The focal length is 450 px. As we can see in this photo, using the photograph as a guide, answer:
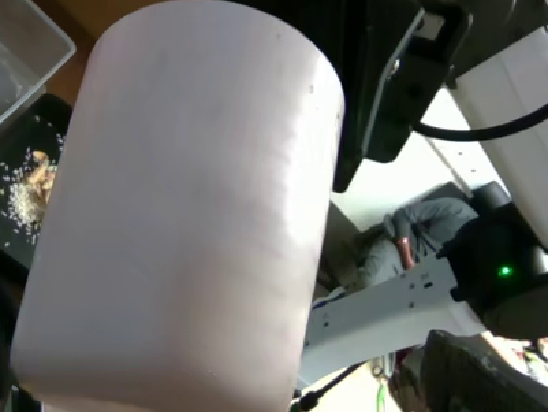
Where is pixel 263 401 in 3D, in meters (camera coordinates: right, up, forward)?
(-0.002, -0.036, 0.082)

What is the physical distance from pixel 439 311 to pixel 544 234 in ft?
0.337

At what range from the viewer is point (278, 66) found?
9.8 cm

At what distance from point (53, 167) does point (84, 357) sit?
1.895ft

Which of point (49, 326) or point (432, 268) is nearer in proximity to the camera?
point (49, 326)

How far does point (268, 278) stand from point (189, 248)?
0.017 metres

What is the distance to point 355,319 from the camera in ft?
1.437

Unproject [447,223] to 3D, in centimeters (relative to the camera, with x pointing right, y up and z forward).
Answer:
(103.5, -10.6, 283.9)

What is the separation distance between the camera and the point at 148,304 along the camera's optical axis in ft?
0.250

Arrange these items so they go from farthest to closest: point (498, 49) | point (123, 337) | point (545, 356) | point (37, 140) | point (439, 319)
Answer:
point (545, 356) > point (37, 140) > point (439, 319) > point (498, 49) > point (123, 337)

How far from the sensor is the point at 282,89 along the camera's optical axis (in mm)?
97

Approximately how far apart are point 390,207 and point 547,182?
2.845 metres

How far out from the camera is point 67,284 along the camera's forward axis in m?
0.078

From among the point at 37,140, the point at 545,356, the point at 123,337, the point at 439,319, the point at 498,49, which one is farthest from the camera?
the point at 545,356

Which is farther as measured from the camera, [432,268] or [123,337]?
[432,268]

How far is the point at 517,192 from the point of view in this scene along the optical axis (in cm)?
33.7

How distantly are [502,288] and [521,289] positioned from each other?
0.53 inches

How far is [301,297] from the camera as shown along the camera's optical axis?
96 mm

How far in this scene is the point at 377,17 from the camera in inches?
5.96

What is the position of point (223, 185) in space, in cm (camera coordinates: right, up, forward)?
(-1.0, 0.4, 8.5)

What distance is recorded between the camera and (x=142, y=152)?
3.37 inches

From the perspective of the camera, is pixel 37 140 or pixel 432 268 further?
pixel 37 140
